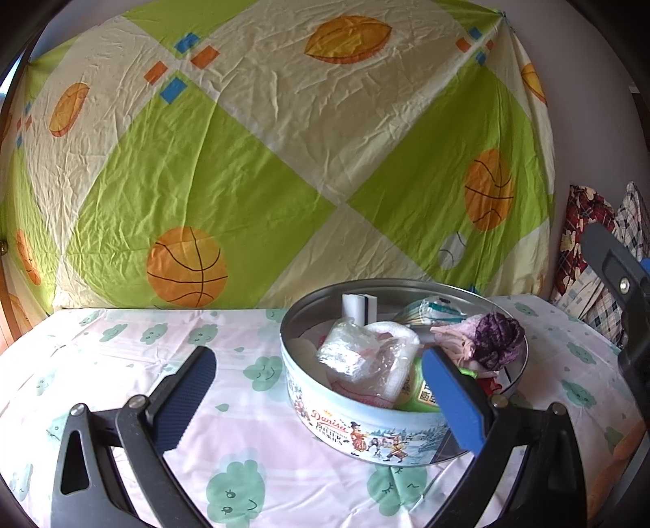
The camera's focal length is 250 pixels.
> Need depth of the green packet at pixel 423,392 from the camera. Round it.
0.17 meters
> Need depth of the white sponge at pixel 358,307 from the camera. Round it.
0.29 meters
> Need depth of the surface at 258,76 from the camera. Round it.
0.27 meters
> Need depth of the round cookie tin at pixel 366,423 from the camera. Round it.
0.14 meters
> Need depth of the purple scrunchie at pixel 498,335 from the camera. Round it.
0.19 meters
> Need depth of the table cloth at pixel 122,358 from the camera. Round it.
0.26 meters
